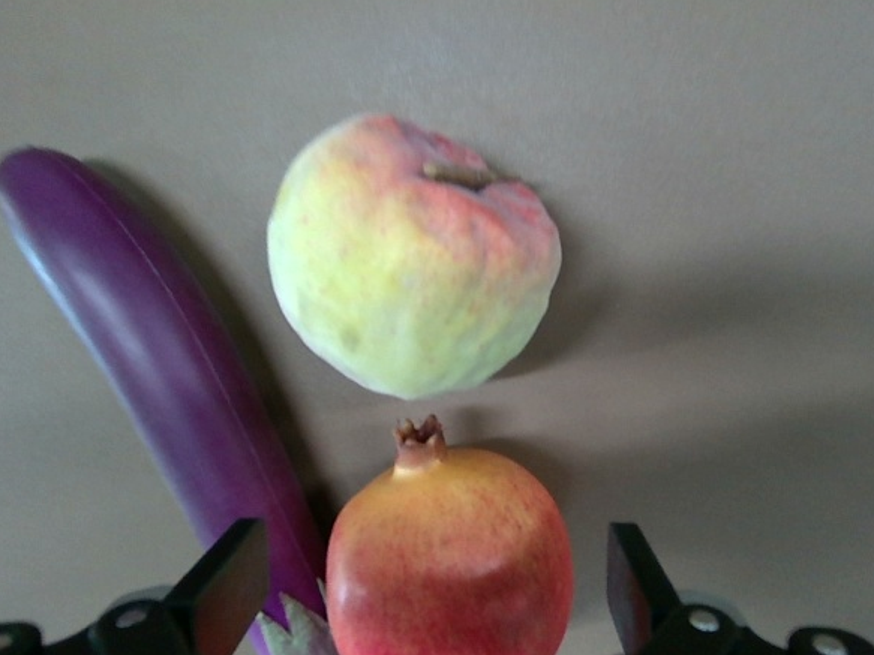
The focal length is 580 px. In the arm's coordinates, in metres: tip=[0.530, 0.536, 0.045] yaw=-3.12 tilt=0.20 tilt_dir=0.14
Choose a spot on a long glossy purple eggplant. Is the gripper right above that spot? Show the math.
Long glossy purple eggplant: pixel (155, 352)
Going straight down, the gripper lands at: (442, 535)
Gap right in the image: about -0.101 m
Gap up in the image: about 0.047 m
Image right, in the arm's axes = (cos(yaw), sin(yaw)) = (cos(-3.12), sin(-3.12)) = (-1.000, -0.022)
Image up, in the arm's axes = (-sin(yaw), cos(yaw)) = (0.022, -1.000)
Move = gap right * image right + gap up * image up = -0.101 * (-1.000, -0.022) + 0.047 * (0.022, -1.000) = (0.102, -0.045) m
New position = tip + move = (0.530, 0.536) + (0.102, -0.045) = (0.632, 0.491) m
Distance to move = sqrt(0.102^2 + (-0.045)^2) = 0.111 m
Lined up (within 0.02 m)? 0.111 >= 0.02, so no
